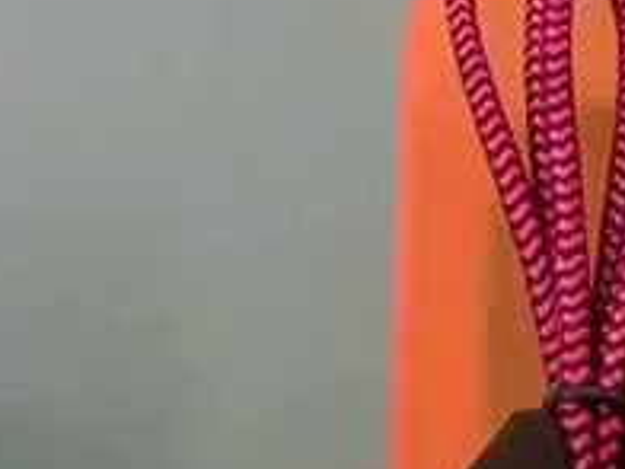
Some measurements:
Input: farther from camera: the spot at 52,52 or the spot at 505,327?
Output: The spot at 52,52.
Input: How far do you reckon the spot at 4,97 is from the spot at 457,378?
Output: 12.5 cm.
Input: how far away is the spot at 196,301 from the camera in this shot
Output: 23.9 cm.
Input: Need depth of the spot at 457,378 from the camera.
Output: 22.2 cm.
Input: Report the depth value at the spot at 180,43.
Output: 25.2 cm.
